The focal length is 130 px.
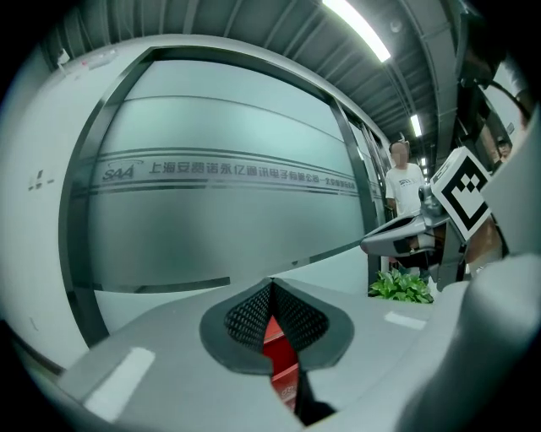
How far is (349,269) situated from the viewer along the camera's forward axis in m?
0.884

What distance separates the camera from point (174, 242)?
0.443 metres

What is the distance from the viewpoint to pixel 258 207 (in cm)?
62.7

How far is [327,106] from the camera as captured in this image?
1.205m

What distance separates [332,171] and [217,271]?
3.456 feet

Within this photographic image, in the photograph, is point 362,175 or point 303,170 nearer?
point 303,170

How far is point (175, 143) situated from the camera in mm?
483

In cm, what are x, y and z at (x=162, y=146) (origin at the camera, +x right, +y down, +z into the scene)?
(-51.2, -32.9, 45.5)

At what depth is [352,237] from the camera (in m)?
0.946

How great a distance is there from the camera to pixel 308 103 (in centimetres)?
101.8

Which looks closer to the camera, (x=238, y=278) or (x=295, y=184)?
(x=238, y=278)

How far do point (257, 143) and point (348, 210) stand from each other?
2.878ft

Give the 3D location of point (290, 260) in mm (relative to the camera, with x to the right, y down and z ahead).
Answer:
(109, 244, 662)

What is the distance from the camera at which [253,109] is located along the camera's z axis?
70.8 cm

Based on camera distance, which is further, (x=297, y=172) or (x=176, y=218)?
(x=297, y=172)

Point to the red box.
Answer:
(276, 344)

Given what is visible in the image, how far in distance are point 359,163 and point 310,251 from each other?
42.41 inches

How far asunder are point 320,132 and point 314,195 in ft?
2.175
